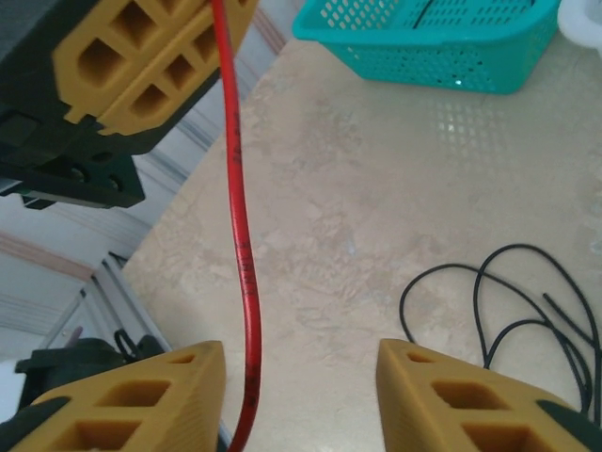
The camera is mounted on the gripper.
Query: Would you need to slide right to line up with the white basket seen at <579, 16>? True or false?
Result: true
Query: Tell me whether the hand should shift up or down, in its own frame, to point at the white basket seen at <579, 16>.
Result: up
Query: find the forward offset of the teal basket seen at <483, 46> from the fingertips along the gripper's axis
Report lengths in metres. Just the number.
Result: 0.246
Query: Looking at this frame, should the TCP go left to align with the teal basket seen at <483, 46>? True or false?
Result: false
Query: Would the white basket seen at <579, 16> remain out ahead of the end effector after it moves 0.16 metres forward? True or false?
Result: true
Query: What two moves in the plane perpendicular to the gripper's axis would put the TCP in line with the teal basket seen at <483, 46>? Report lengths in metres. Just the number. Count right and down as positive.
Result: [0.138, -0.067]
